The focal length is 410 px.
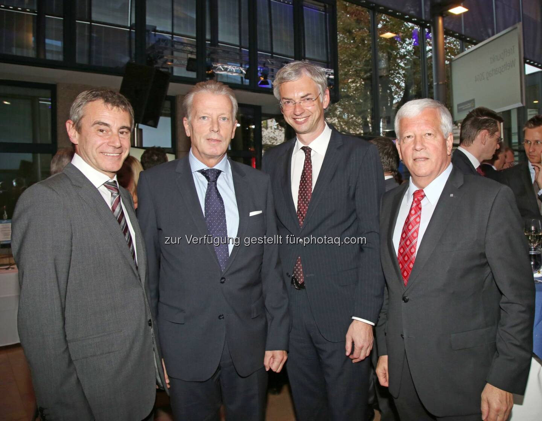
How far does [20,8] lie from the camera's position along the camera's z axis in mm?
6633

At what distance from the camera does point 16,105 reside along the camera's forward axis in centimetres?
698

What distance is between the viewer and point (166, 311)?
175 cm

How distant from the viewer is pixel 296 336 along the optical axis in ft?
6.55

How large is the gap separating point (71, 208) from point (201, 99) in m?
0.76

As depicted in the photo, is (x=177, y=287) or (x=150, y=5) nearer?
(x=177, y=287)

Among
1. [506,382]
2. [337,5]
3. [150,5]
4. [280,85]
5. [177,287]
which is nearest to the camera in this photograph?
[506,382]

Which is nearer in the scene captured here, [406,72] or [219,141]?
[219,141]

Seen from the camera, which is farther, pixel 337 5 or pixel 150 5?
pixel 337 5

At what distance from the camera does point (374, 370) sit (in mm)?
2973

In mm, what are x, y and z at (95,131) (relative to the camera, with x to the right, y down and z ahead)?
(-687, -309, 1589)

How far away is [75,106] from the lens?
1615 millimetres

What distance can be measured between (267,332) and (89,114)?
122 cm

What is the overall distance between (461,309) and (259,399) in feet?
3.14

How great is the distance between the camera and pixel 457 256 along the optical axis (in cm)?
152

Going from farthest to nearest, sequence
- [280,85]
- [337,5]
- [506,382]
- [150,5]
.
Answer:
[337,5] > [150,5] > [280,85] > [506,382]

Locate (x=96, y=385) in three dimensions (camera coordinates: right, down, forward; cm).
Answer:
(-62, 62, 143)

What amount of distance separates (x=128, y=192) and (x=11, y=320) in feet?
10.9

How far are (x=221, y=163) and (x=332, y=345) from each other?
1.01m

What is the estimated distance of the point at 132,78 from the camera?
4.57m

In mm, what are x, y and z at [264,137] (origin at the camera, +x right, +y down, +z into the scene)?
(-147, -1729, 9625)

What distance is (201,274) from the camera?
5.69 feet

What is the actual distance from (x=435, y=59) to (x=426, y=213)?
317 inches
